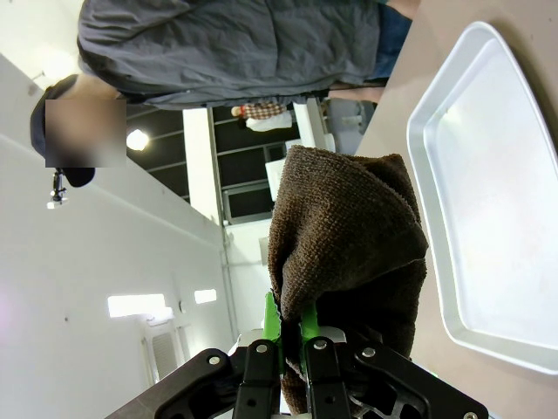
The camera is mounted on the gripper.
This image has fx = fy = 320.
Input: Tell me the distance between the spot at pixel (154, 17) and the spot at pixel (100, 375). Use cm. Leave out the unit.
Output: 241
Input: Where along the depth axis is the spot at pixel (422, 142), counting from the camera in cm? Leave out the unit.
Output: 48
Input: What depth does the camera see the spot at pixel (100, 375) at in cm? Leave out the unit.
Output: 192
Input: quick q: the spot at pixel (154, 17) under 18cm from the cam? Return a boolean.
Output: false
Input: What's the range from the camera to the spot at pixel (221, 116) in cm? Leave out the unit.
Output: 633
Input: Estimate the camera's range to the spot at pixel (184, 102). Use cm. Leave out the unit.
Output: 71
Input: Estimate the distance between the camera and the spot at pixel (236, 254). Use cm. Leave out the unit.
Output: 603
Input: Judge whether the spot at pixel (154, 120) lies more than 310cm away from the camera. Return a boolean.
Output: true
